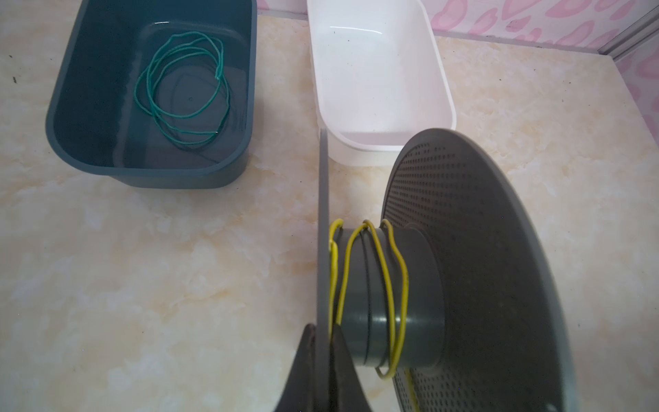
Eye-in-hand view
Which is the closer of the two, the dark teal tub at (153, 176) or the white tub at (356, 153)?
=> the dark teal tub
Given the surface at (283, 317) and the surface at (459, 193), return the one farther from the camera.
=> the surface at (283, 317)
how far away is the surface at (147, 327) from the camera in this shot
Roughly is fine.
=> 217 millimeters
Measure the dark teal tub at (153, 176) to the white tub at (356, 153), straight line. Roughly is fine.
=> 191 millimeters
